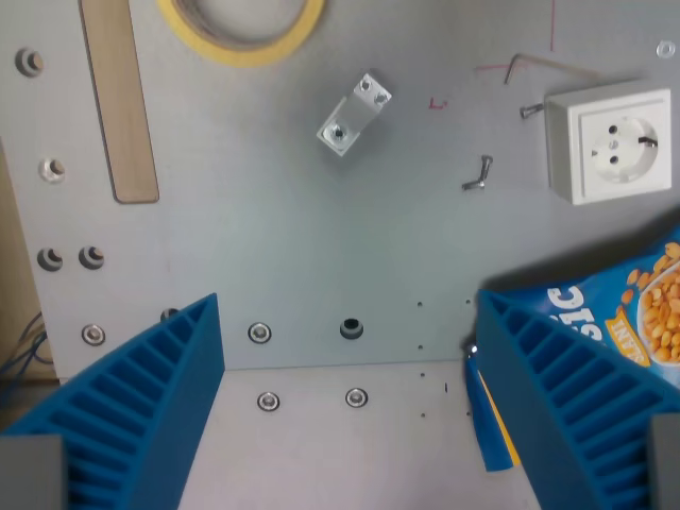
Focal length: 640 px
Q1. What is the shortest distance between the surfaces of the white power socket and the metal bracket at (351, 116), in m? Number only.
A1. 0.101

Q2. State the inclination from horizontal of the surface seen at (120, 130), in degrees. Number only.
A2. 1

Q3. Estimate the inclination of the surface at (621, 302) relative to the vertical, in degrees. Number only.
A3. 77

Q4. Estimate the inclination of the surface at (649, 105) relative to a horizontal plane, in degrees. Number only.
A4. 2

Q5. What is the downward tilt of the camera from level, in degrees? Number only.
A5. 70

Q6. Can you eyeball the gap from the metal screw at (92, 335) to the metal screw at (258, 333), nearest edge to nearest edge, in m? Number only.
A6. 0.107

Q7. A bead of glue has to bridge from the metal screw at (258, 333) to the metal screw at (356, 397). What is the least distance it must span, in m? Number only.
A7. 0.077

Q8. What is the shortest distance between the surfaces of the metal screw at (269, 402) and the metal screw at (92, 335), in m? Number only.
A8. 0.125

